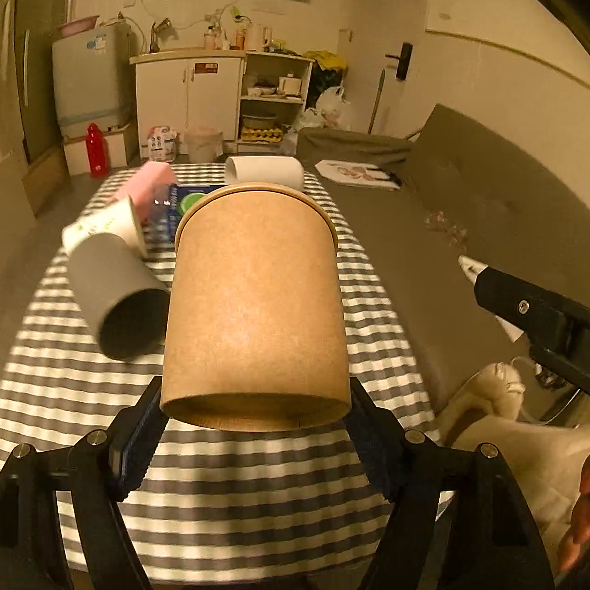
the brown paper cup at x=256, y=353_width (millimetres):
62
